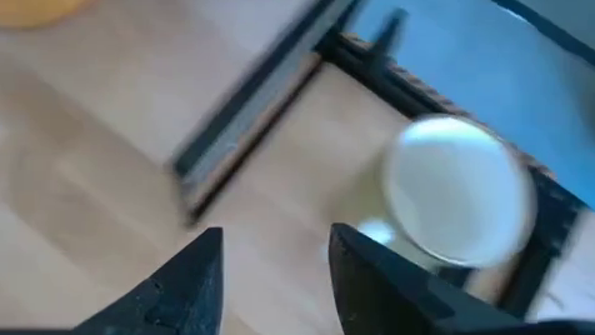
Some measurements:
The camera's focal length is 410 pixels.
Prompt: Does the mug at <441, 200> lie left or right of the jaws?
Response: right

Prompt: What's the forward offset of the mug at <441, 200> from the fingertips along the tool axis? No need to be exact.
Response: 5 inches

